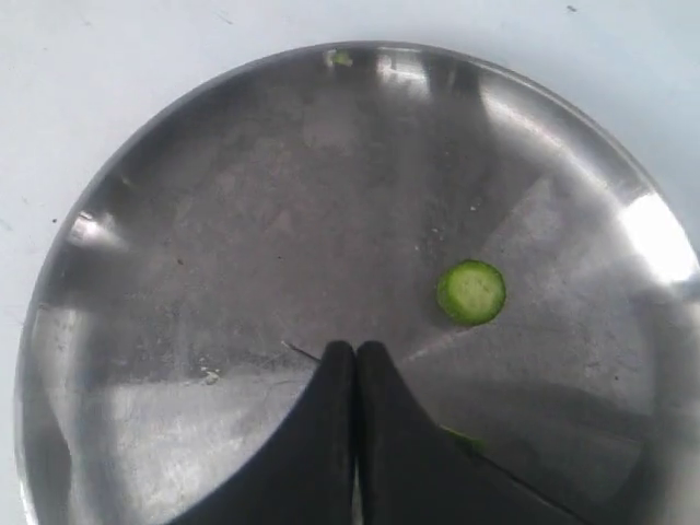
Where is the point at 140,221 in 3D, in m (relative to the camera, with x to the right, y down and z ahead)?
(-0.079, -0.006, 0.205)

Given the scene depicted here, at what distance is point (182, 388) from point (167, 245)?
53 mm

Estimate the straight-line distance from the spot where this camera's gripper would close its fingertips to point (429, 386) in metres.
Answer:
0.091

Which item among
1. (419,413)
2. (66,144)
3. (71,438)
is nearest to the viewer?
(419,413)

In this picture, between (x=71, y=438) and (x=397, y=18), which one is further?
(x=397, y=18)

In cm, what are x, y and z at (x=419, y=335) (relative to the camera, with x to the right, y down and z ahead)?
(2.7, 3.7, 20.7)

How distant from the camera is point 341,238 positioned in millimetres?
214

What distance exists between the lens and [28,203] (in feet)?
0.697

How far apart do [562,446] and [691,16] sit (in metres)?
0.226

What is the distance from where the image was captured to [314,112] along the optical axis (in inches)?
8.94

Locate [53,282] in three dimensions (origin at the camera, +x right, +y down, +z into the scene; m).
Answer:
(-0.108, 0.016, 0.199)

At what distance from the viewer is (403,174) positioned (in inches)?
8.91

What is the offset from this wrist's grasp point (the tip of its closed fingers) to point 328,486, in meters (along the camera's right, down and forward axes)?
(-0.004, -0.001, -0.053)

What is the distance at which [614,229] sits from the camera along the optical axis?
0.753 feet

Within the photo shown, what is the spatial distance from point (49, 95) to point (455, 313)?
18.7 centimetres

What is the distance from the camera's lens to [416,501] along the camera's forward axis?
63 millimetres

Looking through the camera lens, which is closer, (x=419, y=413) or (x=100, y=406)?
(x=419, y=413)

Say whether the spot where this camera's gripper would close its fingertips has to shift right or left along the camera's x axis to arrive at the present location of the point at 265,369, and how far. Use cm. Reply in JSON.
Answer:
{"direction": "left", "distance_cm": 3.2}

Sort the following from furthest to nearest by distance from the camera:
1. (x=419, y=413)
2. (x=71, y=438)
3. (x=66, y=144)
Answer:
(x=66, y=144) > (x=71, y=438) > (x=419, y=413)

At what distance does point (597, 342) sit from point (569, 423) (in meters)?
0.034

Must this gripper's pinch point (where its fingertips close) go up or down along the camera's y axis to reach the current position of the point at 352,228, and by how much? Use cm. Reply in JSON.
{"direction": "up", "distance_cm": 3.6}

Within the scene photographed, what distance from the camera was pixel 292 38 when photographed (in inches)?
9.61

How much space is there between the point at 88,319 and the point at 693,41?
0.307 metres

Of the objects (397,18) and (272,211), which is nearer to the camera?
(272,211)

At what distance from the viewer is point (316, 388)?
0.094 meters

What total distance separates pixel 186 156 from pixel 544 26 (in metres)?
0.181

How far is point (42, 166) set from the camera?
21.7 cm
